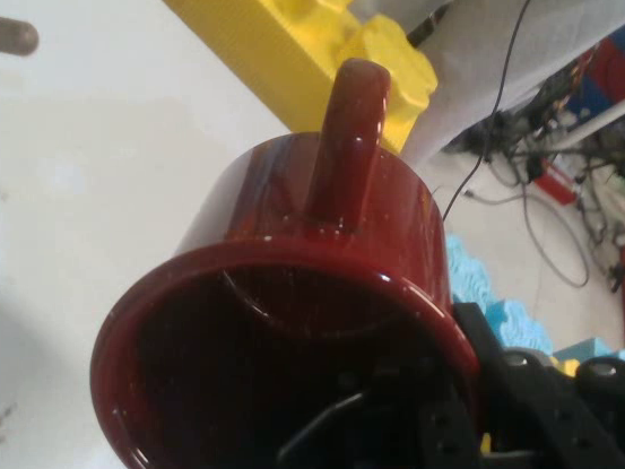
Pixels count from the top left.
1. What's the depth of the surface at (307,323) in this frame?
0.222 m
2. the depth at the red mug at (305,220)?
0.142 m
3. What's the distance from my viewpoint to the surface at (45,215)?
0.361 m
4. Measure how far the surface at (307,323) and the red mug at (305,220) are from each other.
0.087 m
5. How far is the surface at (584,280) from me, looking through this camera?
2.088 m
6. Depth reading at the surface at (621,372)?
0.135 m
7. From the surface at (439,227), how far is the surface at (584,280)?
2.072 m
